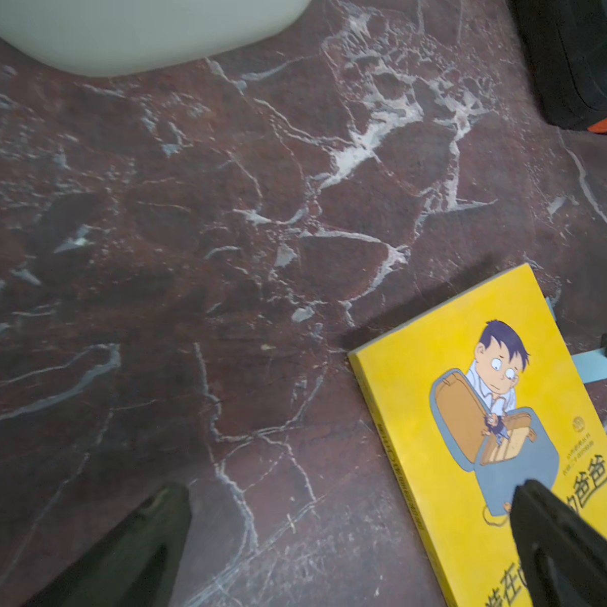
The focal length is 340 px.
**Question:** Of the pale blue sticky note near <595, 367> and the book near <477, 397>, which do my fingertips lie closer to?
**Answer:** The book.

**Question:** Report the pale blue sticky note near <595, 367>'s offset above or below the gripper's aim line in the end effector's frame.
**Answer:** Down 8.6 cm.

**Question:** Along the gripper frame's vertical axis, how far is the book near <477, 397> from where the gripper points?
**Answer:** Down 5.4 cm.

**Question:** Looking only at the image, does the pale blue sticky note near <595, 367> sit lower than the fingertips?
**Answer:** No.

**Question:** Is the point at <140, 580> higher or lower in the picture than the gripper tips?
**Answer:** Lower.

